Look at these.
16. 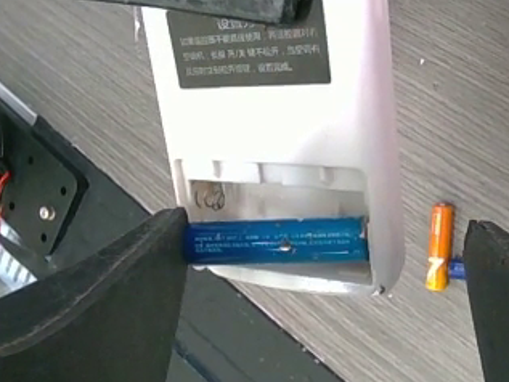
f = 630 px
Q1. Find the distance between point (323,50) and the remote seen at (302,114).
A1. ~0.6 inches

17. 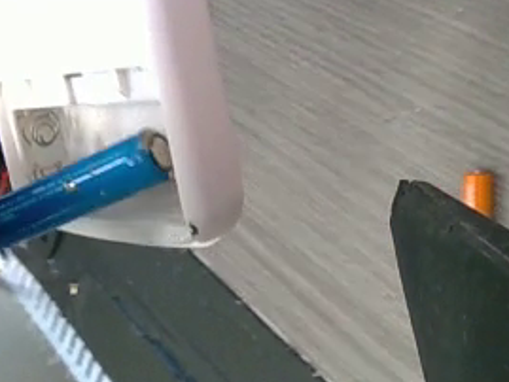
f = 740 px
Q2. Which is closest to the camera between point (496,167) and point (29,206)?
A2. point (29,206)

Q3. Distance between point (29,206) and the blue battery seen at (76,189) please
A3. ~0.5 inches

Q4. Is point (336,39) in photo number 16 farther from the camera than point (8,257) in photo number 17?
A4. no

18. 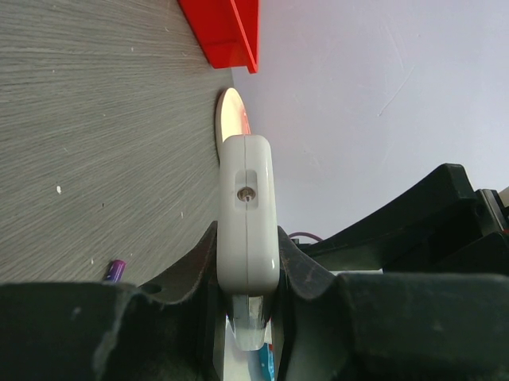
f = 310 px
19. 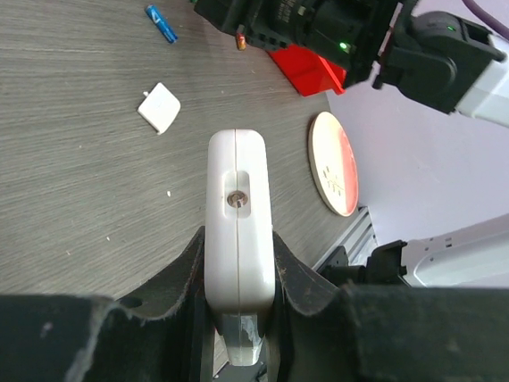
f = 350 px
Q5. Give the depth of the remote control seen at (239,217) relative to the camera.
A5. ~3.5 inches

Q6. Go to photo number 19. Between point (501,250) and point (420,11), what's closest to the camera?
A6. point (501,250)

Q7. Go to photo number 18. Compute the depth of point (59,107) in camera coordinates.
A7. ~8.6 inches

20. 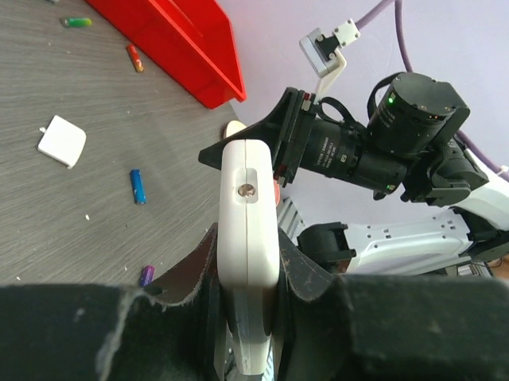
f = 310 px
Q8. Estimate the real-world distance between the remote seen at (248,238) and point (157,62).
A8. ~20.1 inches

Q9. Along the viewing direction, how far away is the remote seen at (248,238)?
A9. ~3.3 inches

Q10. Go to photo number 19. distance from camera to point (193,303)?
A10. ~3.2 inches

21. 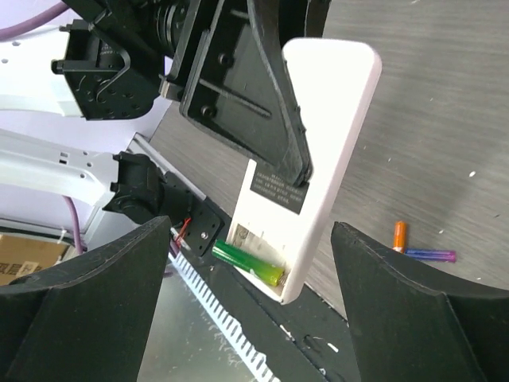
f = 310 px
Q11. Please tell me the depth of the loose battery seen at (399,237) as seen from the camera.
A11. ~12.2 inches

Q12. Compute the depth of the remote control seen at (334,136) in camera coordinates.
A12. ~5.4 inches

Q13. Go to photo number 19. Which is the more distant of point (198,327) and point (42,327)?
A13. point (198,327)

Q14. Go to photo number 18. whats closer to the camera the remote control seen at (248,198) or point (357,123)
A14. the remote control seen at (248,198)

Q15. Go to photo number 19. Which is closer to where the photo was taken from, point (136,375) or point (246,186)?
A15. point (136,375)

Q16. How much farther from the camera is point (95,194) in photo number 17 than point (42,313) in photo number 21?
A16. 2.6 inches

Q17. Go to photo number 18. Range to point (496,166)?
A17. ~26.2 inches

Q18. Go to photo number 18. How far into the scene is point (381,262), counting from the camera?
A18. ~7.9 inches

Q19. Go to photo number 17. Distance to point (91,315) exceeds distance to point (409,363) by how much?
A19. ~5.7 inches

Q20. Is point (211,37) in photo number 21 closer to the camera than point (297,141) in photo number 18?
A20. yes

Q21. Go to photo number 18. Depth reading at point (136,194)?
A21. ~11.9 inches

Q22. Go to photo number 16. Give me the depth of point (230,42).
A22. ~5.1 inches

